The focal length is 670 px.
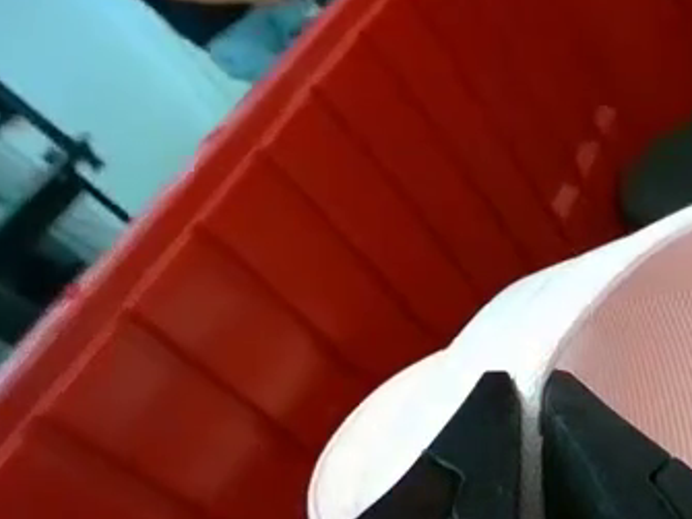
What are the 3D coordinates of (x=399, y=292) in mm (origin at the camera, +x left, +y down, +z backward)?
(-21, 13, -253)

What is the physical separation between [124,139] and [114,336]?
419.0 centimetres

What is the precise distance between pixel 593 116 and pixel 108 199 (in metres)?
2.980

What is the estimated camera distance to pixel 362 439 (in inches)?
7.19

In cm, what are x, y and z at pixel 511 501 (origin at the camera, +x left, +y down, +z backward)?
(-1.6, 2.3, -6.2)

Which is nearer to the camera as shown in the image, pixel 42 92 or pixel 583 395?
pixel 583 395

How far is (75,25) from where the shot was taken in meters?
4.057

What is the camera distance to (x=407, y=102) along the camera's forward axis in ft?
0.855

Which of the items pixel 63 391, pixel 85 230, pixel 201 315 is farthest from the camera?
pixel 85 230

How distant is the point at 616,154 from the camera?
35.8 cm

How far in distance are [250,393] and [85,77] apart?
13.974ft

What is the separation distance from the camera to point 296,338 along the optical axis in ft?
0.730

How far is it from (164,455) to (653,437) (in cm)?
13.2

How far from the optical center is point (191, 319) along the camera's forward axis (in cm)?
20.1

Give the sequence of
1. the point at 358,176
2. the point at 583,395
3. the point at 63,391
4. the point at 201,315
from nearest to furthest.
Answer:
the point at 583,395, the point at 63,391, the point at 201,315, the point at 358,176

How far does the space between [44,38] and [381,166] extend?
167.13 inches

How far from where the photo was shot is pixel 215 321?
0.206 m

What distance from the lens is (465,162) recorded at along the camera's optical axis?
0.921 ft

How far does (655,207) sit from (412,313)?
0.158 m

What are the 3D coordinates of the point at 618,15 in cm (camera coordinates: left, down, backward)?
(-14.7, -13.2, -34.4)

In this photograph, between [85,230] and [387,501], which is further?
[85,230]

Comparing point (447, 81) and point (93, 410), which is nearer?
point (93, 410)

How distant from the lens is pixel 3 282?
2905 millimetres
